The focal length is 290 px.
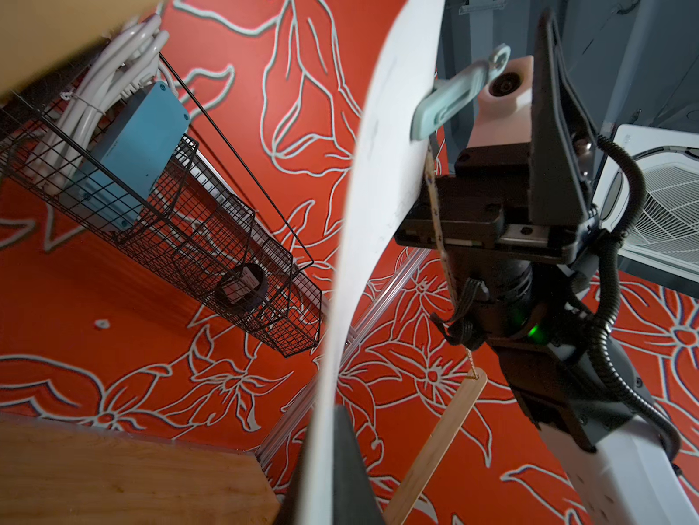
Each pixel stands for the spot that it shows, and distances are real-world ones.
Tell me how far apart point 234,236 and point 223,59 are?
0.248 meters

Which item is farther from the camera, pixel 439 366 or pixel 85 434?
pixel 439 366

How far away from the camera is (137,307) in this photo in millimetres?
447

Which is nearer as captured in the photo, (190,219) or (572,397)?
(572,397)

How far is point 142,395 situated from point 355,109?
0.637 metres

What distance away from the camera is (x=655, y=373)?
64.8 cm

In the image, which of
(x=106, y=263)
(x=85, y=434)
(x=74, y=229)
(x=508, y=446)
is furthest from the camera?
(x=508, y=446)

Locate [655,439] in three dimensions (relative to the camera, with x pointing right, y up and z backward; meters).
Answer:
(0.185, -0.101, -0.194)

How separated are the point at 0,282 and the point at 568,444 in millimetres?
589

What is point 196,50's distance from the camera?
14.09 inches

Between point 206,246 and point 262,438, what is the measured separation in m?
0.591

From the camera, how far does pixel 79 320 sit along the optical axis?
39.6 cm

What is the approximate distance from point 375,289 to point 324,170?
1.444 feet

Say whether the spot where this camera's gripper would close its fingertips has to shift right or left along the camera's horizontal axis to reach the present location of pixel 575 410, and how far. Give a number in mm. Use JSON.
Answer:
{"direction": "right", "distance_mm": 154}

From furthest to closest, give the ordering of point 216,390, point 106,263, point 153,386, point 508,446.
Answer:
point 508,446 > point 216,390 > point 153,386 > point 106,263

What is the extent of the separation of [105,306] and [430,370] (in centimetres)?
73.1

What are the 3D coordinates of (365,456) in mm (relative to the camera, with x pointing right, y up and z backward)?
(39, -457, -761)

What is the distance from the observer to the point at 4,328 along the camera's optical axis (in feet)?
1.114

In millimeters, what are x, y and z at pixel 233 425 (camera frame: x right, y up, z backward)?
(-287, -372, -713)

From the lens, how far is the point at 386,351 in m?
0.880

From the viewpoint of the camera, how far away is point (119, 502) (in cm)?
38.9

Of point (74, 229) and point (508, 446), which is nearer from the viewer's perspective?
point (74, 229)

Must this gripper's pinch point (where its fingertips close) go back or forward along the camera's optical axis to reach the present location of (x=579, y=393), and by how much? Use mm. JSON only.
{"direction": "forward", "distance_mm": 113}

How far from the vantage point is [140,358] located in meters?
0.480

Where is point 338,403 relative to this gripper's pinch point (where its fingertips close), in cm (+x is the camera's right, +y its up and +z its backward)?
(-2.7, -32.7, -75.6)

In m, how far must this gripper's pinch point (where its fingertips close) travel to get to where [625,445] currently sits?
0.212

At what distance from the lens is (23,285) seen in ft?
1.110
